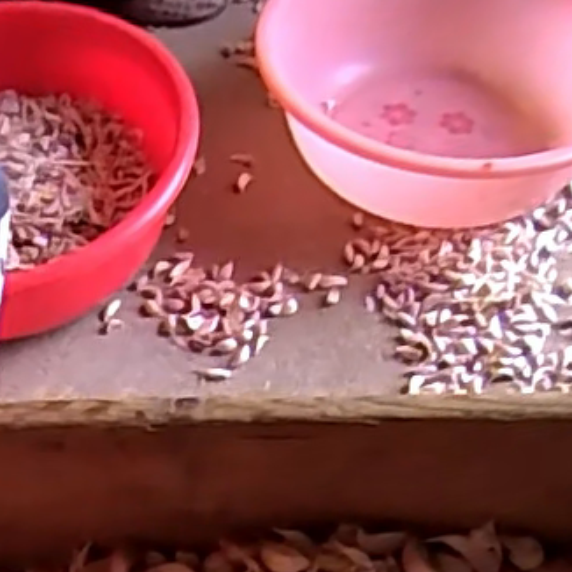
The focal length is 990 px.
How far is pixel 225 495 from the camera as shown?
1.095 feet

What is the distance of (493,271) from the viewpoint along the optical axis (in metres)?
0.913

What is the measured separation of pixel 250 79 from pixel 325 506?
845 mm

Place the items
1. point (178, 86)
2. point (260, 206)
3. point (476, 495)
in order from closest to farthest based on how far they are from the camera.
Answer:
point (476, 495) → point (178, 86) → point (260, 206)

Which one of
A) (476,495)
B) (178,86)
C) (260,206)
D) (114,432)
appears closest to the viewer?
(114,432)

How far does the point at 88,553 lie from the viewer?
14.22 inches

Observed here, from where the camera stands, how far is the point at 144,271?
925 millimetres

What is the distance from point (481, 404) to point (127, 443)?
0.367 feet

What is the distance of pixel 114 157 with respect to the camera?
3.197 ft

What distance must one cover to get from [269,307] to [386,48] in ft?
1.169

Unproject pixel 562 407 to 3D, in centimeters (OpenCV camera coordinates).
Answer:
(8.5, 3.8, 30.9)

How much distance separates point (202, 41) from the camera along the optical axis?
1205 mm

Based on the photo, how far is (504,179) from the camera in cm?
84.7

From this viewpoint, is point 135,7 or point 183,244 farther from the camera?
point 135,7

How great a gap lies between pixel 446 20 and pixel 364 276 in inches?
13.01

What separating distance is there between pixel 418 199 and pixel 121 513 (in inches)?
23.48

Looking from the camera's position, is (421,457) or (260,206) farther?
(260,206)

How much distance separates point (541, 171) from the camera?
84.8 cm

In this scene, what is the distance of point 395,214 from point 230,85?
0.990ft

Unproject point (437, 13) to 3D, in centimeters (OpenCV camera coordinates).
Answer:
(16.0, -28.8, 108.4)

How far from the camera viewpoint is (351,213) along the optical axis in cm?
97.3

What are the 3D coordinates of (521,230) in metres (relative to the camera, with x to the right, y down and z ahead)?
(0.222, -0.051, 0.953)

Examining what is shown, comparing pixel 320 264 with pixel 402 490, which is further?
pixel 320 264
